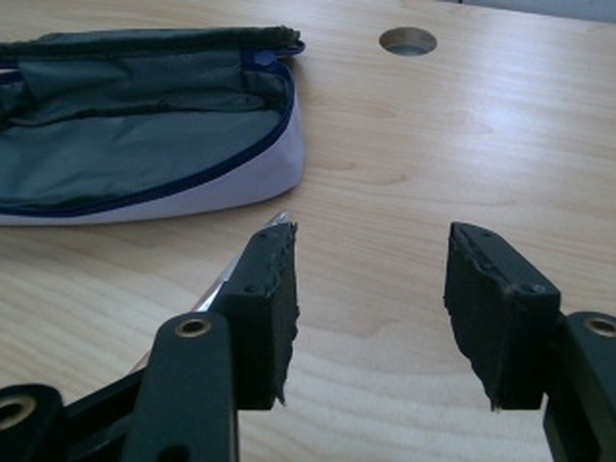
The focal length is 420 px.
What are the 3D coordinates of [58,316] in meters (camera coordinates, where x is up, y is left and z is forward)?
(-0.042, 0.121, 0.213)

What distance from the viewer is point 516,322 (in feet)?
0.222

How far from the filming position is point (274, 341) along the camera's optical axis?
0.074 metres

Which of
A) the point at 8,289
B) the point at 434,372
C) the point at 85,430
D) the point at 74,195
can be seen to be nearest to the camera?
the point at 85,430

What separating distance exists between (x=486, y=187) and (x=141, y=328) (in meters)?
0.204

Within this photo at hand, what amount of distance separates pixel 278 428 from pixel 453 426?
0.235ft

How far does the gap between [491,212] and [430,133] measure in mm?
75

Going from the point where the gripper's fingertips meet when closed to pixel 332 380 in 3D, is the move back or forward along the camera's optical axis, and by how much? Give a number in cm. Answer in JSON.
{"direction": "forward", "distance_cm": 7.1}

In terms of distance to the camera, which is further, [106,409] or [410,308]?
[410,308]

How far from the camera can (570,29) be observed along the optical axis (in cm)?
35.0

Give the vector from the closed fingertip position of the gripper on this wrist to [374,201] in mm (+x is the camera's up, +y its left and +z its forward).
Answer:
(24, -22, 133)

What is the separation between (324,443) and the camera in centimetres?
16.7

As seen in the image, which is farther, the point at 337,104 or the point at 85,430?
the point at 337,104

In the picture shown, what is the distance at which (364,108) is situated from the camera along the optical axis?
29.9 cm

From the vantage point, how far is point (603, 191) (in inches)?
9.27

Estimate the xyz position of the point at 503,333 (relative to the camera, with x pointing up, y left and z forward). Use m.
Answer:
(-0.018, -0.034, 0.069)

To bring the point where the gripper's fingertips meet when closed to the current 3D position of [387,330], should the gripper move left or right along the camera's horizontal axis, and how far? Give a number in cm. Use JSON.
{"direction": "right", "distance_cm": 2.1}

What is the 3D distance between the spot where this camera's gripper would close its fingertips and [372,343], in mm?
92

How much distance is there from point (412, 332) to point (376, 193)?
89 millimetres

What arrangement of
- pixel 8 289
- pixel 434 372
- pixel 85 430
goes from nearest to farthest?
pixel 85 430 < pixel 434 372 < pixel 8 289

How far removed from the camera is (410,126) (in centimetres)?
28.4

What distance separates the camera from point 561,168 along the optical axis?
9.82 inches

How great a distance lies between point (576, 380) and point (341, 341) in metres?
0.139

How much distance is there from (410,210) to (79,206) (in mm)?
179

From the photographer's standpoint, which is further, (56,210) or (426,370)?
(56,210)

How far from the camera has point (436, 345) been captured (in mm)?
188

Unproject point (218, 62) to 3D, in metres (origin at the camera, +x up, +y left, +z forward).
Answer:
(0.112, 0.059, 0.281)
